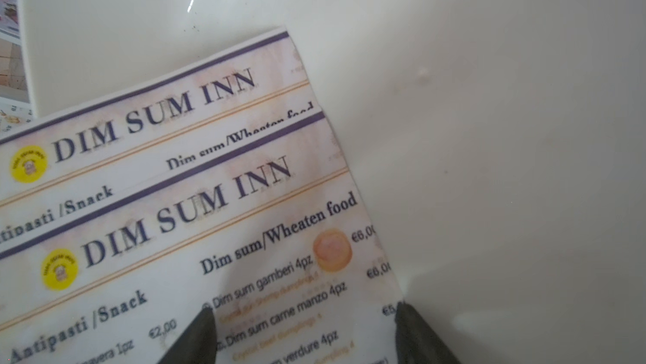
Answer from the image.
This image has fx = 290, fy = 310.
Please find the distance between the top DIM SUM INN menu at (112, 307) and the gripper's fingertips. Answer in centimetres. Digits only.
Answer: 6.7
